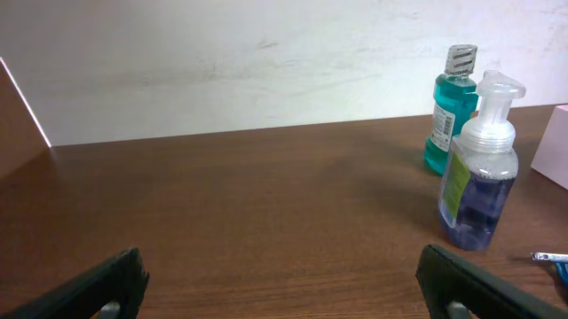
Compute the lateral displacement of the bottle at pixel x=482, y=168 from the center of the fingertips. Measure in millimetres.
182 millimetres to the right
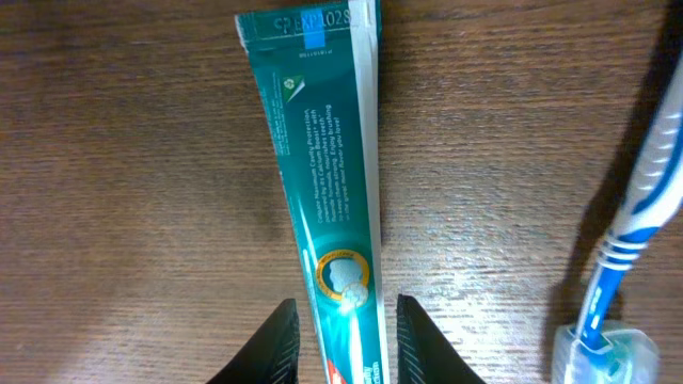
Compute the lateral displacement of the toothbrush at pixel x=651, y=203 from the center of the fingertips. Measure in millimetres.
80 millimetres to the right
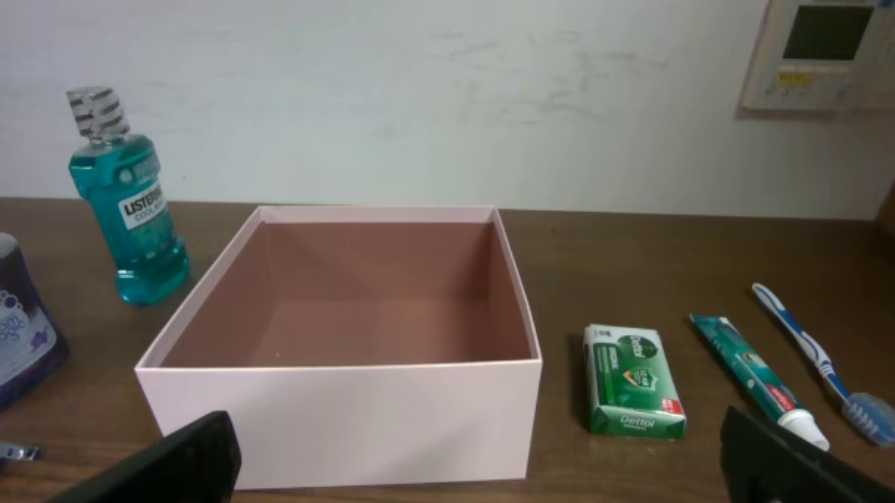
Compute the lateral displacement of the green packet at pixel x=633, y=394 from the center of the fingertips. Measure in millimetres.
105 millimetres to the right
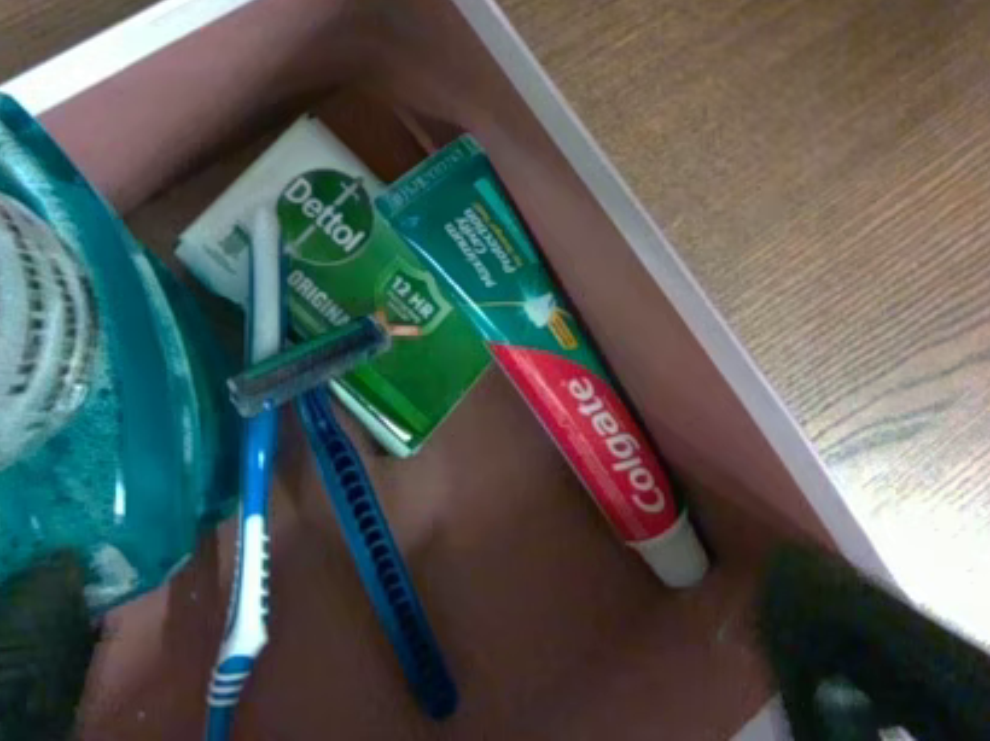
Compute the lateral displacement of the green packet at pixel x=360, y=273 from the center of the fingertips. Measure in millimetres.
20 millimetres to the left
